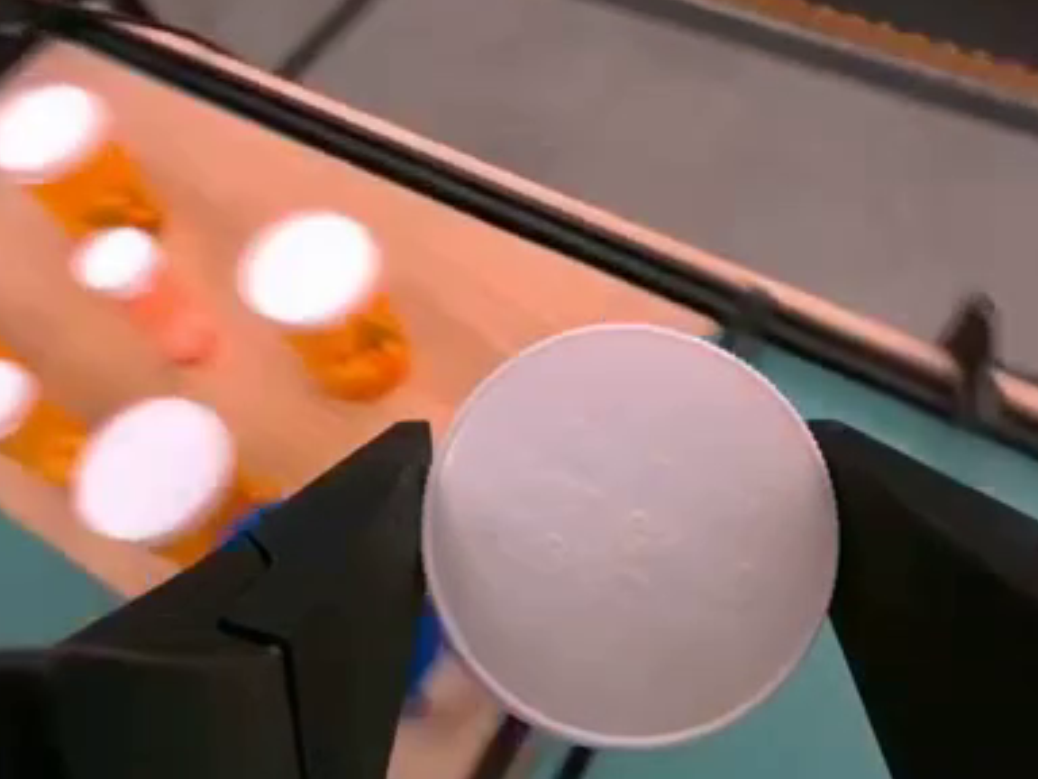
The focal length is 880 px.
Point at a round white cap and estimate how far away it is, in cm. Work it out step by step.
Location: (631, 515)
Opposite edges: (629, 325), (629, 745)
Size in pixels = 745 - 325 = 420 px
Physical size ~ 4.5 cm
Depth = focal length * physical size / size in pixels = 880 * 4.5 / 420 = 9.4 cm
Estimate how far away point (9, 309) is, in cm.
37.4
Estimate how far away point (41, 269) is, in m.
0.38
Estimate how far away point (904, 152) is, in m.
1.57
